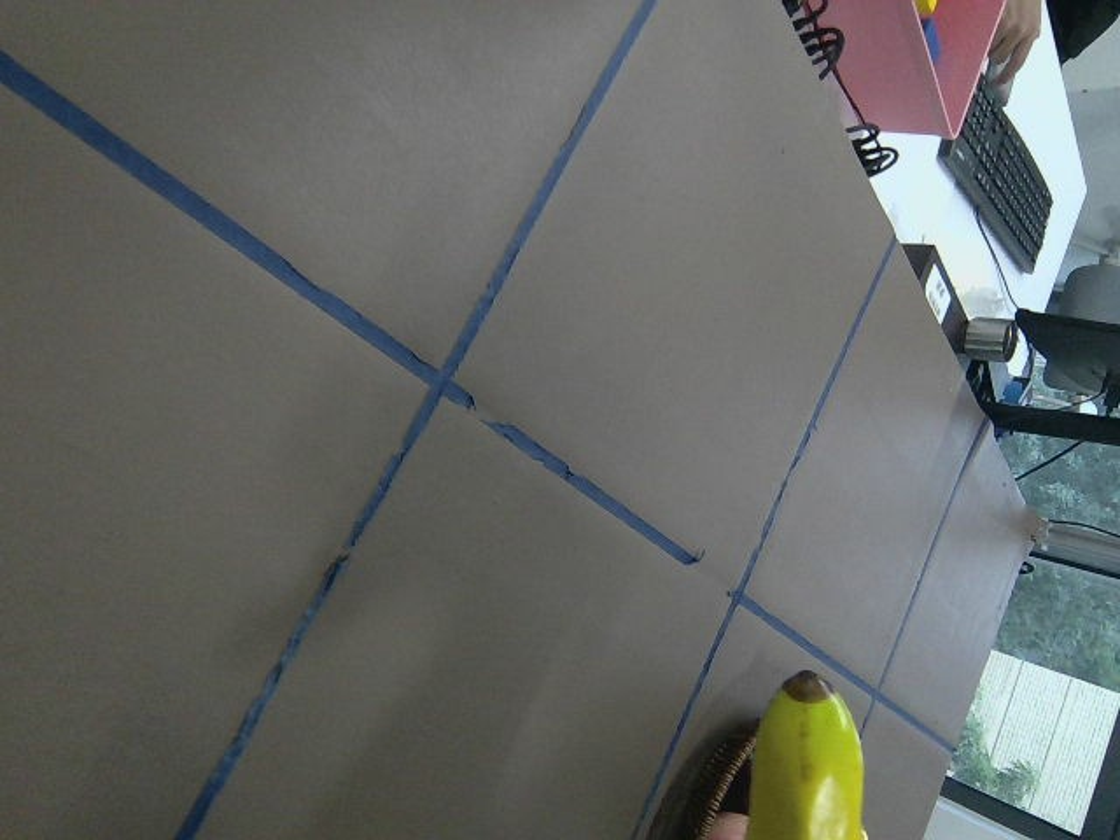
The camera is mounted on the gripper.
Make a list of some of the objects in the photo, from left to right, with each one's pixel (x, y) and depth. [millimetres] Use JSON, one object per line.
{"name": "pink box", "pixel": [888, 69], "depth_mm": 794}
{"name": "black keyboard", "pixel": [987, 160], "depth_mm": 1170}

